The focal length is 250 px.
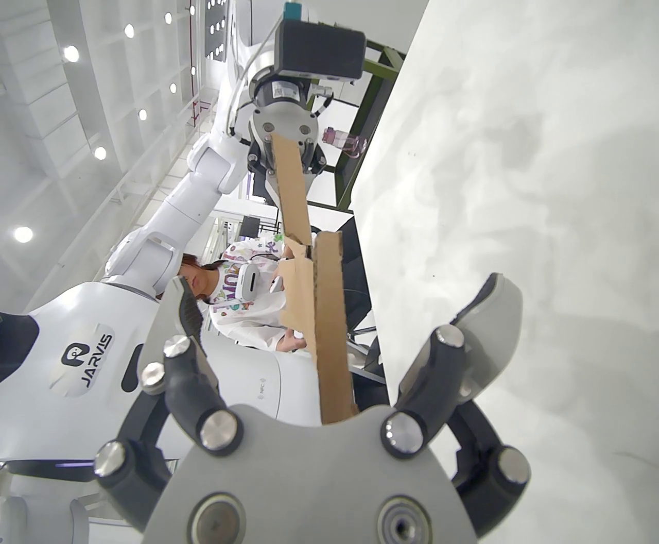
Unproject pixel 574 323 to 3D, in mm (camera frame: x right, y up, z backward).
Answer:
(191, -51, -168)

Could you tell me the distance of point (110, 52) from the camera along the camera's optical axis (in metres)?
3.59

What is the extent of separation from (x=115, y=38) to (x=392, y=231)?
5.86 meters

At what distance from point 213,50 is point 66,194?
453.3 centimetres

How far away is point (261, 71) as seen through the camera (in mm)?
255

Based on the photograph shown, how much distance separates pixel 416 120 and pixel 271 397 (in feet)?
1.91

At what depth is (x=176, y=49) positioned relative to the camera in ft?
16.49

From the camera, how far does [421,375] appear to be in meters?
0.07

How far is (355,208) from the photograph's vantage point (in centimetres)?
68.0

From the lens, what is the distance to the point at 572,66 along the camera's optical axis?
0.18m

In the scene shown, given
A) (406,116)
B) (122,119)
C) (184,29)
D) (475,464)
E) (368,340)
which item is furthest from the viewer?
(184,29)

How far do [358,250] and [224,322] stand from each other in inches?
23.36

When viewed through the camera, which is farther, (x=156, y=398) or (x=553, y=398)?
(x=553, y=398)

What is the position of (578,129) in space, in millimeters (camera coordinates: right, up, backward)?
(208, 103, -178)

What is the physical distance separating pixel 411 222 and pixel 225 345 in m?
0.43

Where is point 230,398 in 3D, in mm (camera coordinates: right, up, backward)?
(-167, -256, -429)

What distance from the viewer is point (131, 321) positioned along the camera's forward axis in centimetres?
37.3

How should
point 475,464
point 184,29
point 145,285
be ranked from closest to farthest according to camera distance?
point 475,464 → point 145,285 → point 184,29

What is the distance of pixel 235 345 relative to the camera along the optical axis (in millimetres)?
523

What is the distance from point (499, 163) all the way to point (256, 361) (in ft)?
1.73

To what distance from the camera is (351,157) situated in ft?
3.78

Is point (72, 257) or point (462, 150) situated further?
point (72, 257)

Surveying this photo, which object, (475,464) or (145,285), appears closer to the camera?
(475,464)
